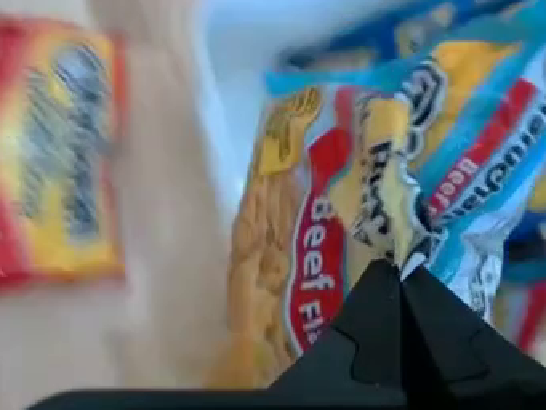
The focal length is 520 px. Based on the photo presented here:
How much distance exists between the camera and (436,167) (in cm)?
11.2

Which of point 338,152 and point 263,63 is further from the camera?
point 263,63

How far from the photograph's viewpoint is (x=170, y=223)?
0.285 meters

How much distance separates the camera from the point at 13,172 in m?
0.242

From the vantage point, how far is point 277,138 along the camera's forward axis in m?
0.156

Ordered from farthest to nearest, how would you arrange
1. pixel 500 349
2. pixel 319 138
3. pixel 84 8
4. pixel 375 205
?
pixel 84 8 > pixel 319 138 > pixel 375 205 > pixel 500 349

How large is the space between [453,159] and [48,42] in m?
0.218

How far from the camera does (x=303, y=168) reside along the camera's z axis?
0.140m

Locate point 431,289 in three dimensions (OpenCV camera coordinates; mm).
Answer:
(28, 15, 88)

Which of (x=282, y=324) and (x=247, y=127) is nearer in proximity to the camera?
(x=282, y=324)

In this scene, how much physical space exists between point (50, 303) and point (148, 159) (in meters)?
0.087

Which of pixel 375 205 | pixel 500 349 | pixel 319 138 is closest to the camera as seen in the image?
pixel 500 349

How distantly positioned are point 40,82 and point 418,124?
0.202 m

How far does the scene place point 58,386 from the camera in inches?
10.00

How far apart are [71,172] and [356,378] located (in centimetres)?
21.6

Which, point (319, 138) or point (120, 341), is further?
point (120, 341)

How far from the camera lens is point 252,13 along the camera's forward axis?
32.3cm

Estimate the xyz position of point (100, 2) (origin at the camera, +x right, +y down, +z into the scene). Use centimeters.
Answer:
(-9.7, -11.6, 30.4)

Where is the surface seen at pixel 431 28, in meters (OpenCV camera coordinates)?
(0.083, -0.092, 0.260)

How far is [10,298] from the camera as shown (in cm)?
25.7

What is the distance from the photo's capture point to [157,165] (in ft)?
0.955

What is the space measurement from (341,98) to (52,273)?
166 mm

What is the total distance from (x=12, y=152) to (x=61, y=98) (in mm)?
33
